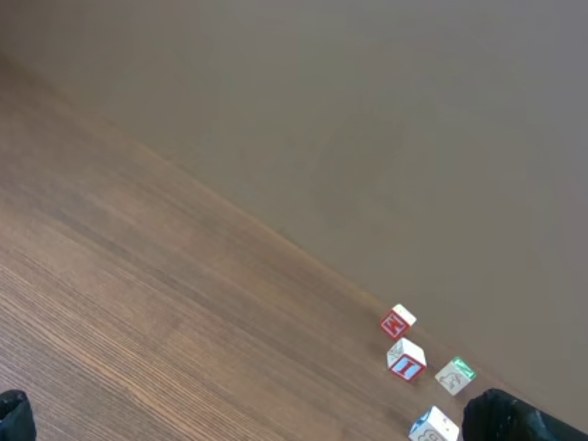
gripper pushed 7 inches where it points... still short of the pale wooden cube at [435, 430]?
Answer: yes
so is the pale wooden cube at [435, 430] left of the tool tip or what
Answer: no
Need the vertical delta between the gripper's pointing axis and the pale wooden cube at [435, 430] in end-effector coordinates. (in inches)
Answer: 9.7 inches down
